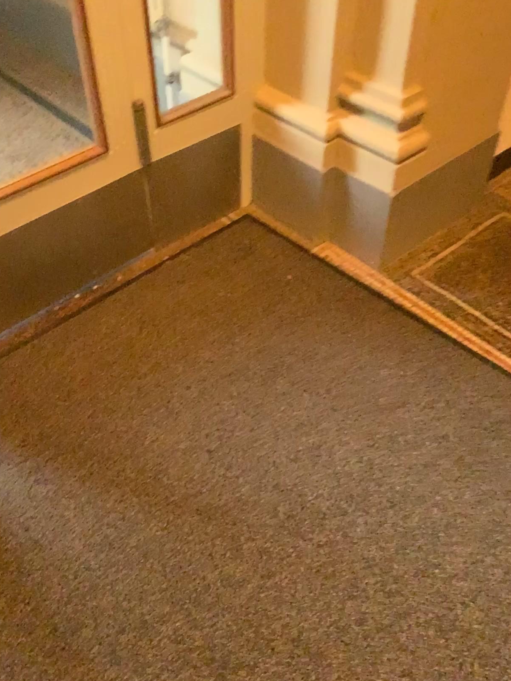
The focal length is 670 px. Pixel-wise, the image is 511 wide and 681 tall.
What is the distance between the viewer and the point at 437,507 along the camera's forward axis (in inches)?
61.2

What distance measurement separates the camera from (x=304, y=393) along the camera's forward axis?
1.79m

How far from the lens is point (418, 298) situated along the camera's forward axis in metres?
2.05

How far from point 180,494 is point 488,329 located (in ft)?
3.27

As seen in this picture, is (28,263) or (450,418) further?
(28,263)

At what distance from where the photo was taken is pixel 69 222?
6.14 ft

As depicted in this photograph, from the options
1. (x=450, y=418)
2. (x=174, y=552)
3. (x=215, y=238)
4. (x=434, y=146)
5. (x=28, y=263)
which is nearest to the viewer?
(x=174, y=552)

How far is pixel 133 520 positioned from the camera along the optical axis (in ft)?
4.99

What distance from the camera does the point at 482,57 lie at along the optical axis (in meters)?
1.93

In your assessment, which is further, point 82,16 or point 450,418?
point 450,418

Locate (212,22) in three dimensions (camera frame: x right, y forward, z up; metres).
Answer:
(-0.14, 2.14, 1.03)

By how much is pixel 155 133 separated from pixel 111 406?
0.80 metres

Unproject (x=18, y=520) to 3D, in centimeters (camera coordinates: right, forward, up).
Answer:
(-53, 151, -40)

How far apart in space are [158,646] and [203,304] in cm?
99

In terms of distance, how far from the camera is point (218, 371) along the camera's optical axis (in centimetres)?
184

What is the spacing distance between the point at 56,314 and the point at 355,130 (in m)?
1.03

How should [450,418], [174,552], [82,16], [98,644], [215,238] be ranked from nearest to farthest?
[98,644] → [174,552] → [82,16] → [450,418] → [215,238]

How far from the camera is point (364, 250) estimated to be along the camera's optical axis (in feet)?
6.92

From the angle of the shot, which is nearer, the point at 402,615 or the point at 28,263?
the point at 402,615

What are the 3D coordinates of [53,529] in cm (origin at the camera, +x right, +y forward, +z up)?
(-45, 150, -42)

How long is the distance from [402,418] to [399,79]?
0.89 meters

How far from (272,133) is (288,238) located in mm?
359

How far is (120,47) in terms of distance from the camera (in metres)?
1.69
